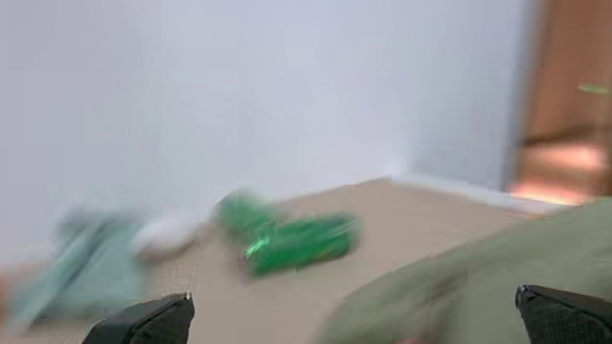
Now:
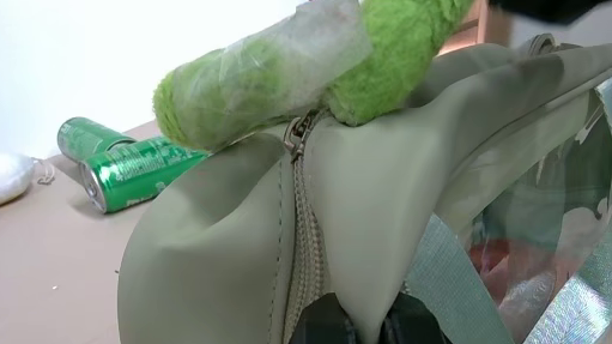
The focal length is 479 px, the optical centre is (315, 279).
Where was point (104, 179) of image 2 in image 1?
[260, 249]
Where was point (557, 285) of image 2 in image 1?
out of view
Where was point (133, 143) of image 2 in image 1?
[284, 222]
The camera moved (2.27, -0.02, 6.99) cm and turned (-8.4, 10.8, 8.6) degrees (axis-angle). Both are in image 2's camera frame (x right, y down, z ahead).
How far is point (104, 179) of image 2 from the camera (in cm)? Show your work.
Same point in image 1: (260, 249)
Lens distortion: small
With the camera's turn undone = (260, 249) rotated by (8.4, -10.8, -8.6) degrees = (154, 191)
Shift in x = 154 − 104 = 50 px
Pixels from centre = 154 − 315 = -161 px
Depth = (focal length × move right − pixels from centre × move ahead) / shift = (479 × 2.27 − (-161) × 6.99) / 50 = (1087.33 − (-1125.39)) / 50 = 2212.72 / 50 = 44.3 cm
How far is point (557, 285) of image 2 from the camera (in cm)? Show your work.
Same point in image 1: out of view, so can't triangulate
Depth ≈ 21.0 cm
